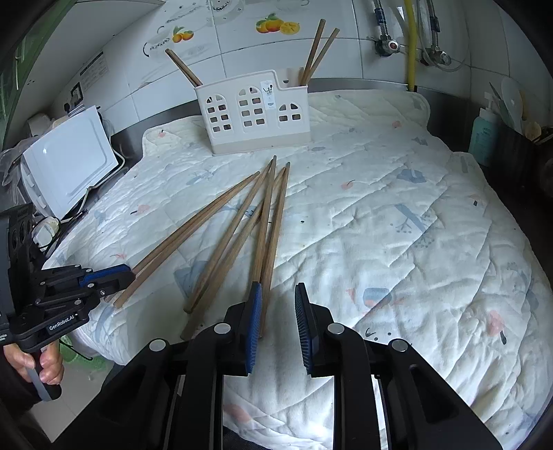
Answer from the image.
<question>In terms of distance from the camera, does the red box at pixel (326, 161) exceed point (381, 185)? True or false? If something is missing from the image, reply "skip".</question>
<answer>skip</answer>
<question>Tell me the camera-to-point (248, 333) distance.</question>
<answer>78 millimetres</answer>
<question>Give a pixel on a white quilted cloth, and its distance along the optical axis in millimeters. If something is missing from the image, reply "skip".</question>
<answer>(397, 242), 162 millimetres</answer>
